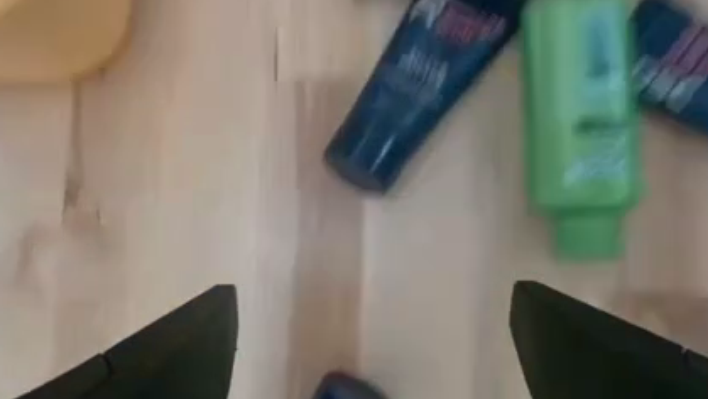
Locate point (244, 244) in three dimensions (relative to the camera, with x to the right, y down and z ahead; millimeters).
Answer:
(-45, 18, 223)

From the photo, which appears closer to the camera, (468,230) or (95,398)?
(95,398)

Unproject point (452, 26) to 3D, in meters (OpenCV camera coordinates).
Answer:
(0.038, -0.067, 0.214)

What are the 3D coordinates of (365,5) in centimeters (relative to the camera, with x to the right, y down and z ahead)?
(0.5, -8.2, 23.3)

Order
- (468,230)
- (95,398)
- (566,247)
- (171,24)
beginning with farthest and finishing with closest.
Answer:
(171,24) → (468,230) → (566,247) → (95,398)

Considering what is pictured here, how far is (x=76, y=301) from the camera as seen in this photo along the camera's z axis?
8.85 inches

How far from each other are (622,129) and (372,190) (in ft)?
0.29

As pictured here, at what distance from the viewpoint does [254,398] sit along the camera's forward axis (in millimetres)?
214

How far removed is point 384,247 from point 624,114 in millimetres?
98

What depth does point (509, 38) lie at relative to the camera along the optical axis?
0.22 meters

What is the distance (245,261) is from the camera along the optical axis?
222 millimetres

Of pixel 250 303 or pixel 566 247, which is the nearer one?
pixel 566 247

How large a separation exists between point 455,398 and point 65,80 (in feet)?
0.67

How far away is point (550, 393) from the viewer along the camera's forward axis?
0.09 metres

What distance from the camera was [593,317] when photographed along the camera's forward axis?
88 mm

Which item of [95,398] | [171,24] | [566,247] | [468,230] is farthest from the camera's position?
[171,24]

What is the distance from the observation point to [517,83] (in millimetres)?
222

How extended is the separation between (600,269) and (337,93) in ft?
0.41

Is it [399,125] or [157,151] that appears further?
[157,151]

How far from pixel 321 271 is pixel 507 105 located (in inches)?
3.92

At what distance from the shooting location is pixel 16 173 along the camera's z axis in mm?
235

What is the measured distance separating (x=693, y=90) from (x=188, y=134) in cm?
19.6

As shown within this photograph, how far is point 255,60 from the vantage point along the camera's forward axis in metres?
0.23
